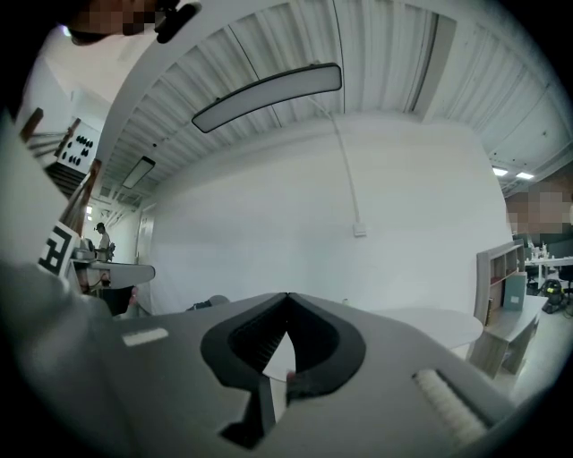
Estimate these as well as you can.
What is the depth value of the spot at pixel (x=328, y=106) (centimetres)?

102 cm

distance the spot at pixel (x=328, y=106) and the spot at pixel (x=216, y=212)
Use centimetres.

154 cm

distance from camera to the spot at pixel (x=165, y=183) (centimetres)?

185 cm

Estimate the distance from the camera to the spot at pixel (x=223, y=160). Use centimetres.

142 cm

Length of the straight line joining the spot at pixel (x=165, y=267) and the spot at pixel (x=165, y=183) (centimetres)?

148 cm

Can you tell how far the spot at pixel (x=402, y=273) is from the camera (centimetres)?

73 cm

